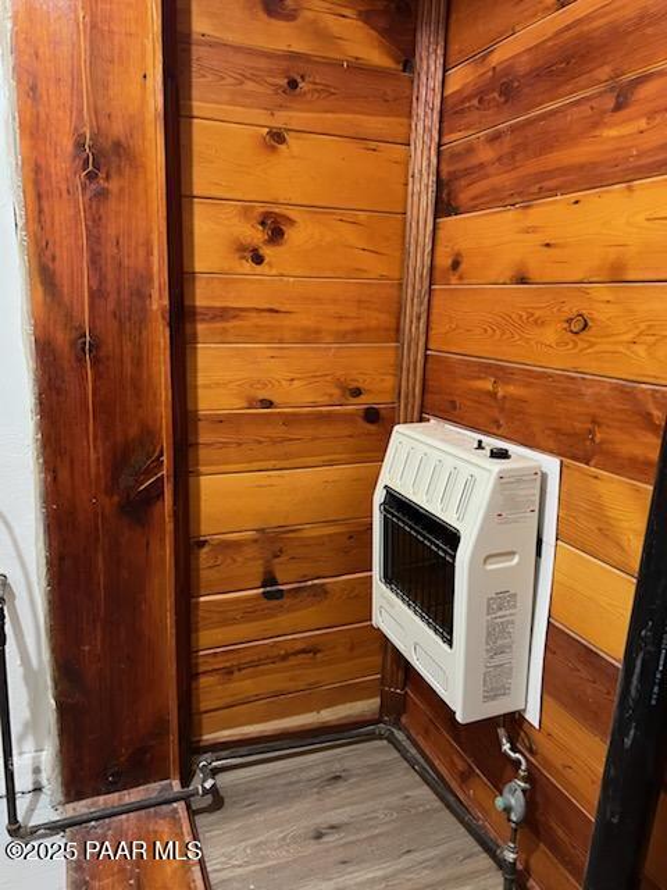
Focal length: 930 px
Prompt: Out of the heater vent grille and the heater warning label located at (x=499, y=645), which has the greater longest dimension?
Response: The heater vent grille.

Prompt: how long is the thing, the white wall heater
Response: 1.8 feet.

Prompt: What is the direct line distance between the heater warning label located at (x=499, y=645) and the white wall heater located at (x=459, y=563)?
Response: 0.6 feet.

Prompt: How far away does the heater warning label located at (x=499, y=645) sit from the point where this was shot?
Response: 5.7 feet.

